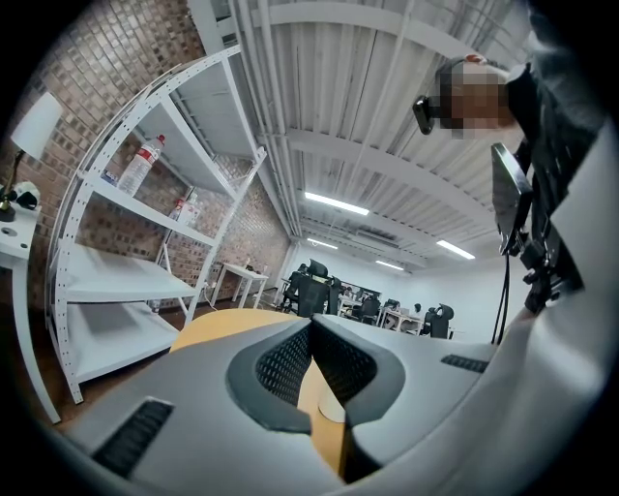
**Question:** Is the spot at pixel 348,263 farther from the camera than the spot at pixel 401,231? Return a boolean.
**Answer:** True

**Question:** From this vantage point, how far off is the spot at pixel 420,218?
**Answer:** 2.79 metres.

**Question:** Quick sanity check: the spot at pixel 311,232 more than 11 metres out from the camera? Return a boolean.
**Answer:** False

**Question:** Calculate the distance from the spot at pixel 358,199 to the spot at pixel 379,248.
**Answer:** 1.95 metres.

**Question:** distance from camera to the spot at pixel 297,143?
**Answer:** 1.74 metres.

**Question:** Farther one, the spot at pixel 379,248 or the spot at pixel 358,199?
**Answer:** The spot at pixel 379,248.

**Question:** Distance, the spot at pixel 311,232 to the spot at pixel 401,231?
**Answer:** 2.60 metres.

